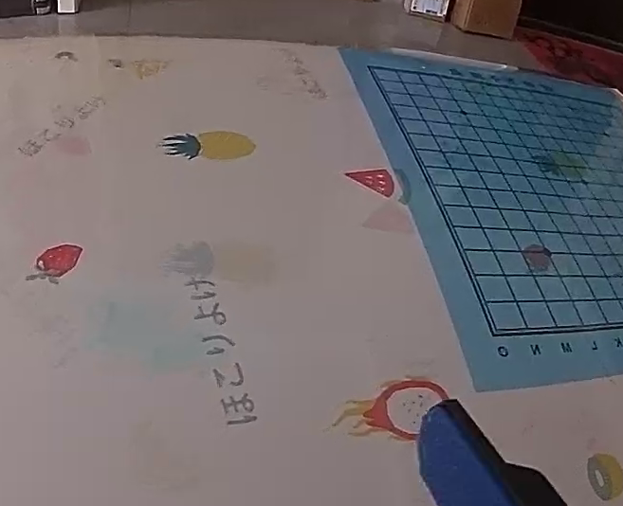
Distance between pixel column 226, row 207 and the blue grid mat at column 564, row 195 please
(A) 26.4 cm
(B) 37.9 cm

A

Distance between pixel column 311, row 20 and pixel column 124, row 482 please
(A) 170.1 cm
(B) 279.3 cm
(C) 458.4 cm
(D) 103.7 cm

A

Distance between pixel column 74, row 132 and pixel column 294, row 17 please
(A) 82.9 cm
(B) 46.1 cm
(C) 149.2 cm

C

